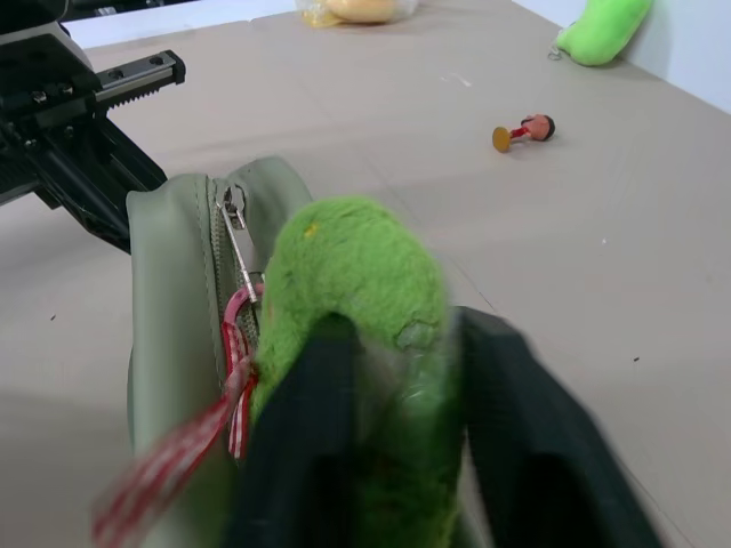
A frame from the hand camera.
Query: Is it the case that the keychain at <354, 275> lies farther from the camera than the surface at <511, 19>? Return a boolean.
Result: False
